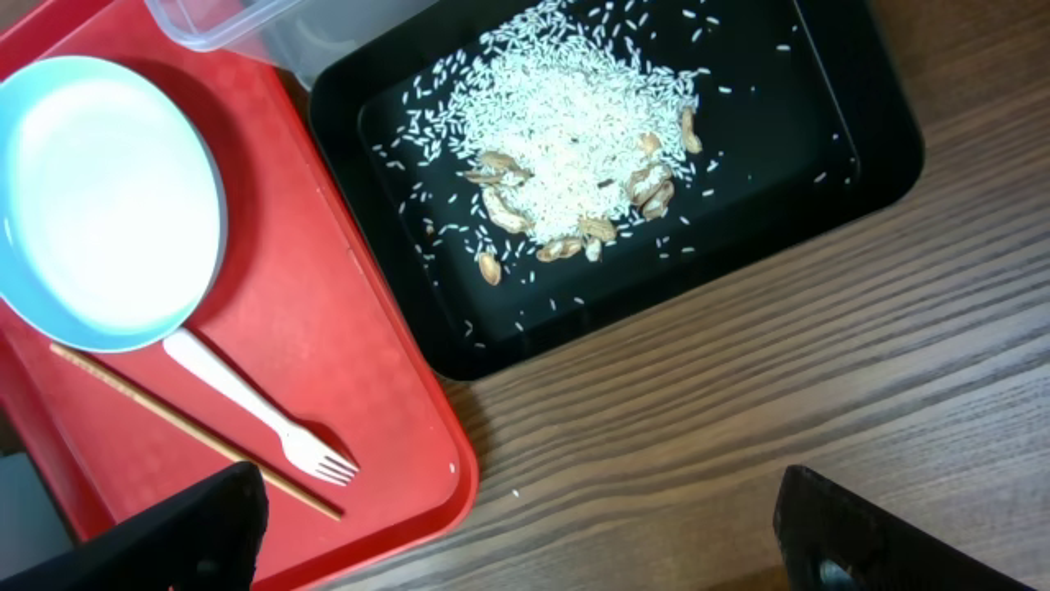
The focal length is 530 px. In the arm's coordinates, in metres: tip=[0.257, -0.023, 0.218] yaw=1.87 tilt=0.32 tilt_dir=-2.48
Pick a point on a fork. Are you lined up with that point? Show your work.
Fork: at (312, 457)
Where the gripper would land: (566, 304)
Gap right in the picture ≈ -0.166 m
Gap up in the picture ≈ -0.107 m
Picture right, in the arm's axes = (cos(yaw), sin(yaw)) = (cos(1.87), sin(1.87)) = (-0.295, 0.956)
Picture up, in the arm's axes = (-sin(yaw), cos(yaw)) = (-0.956, -0.295)
Move = gap right × picture right + gap up × picture up = -0.166 × (-0.295, 0.956) + (-0.107) × (-0.956, -0.295) = (0.151, -0.127) m
Goal = tip + move = (0.257, -0.023) + (0.151, -0.127) = (0.408, -0.150) m
Length of the move = √(0.151² + (-0.127)²) = 0.197 m
Lined up (within 0.02 m)? 0.197 ≥ 0.02, so no
